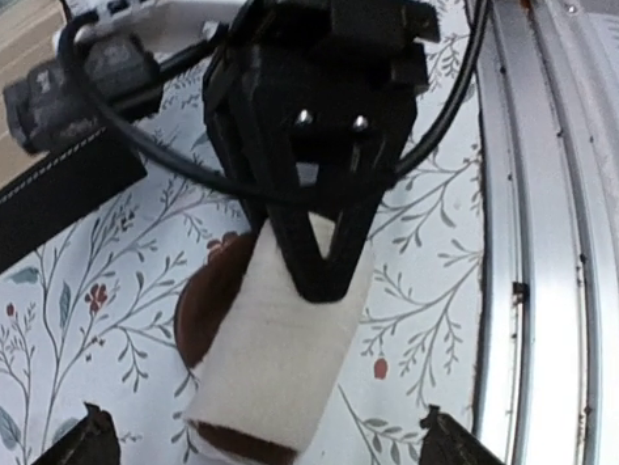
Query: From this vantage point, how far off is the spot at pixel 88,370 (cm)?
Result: 19.0 centimetres
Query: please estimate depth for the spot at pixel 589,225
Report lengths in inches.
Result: 7.0 inches
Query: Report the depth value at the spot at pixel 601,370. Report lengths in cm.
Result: 14.5 centimetres
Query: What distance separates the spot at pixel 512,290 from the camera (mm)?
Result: 172 millimetres
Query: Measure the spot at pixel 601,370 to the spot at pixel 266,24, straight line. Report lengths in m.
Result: 0.175 metres
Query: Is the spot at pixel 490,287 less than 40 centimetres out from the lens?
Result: Yes
